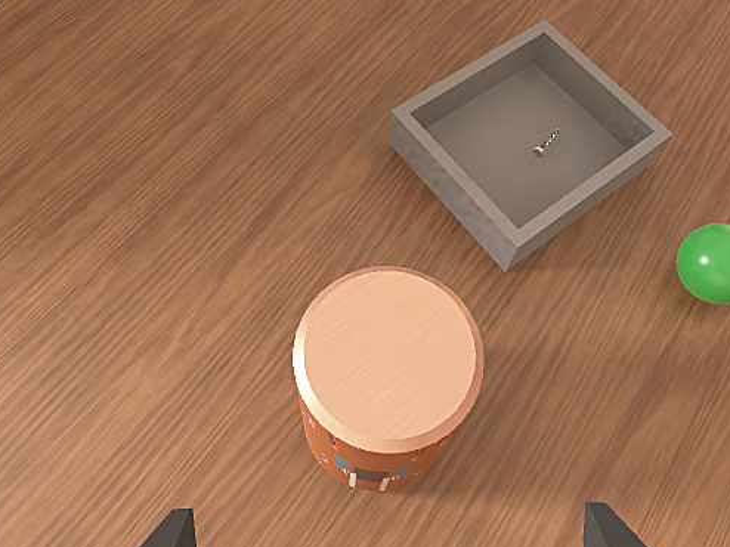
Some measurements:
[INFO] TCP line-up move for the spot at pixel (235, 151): 0.092 meters left, 0.003 meters up
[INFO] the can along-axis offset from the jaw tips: 0.141 meters
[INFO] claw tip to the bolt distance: 0.349 meters
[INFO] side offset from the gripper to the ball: 0.179 meters right
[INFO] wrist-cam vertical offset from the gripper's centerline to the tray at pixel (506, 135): 0.010 meters up
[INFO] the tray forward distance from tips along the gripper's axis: 0.350 meters
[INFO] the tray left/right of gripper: right
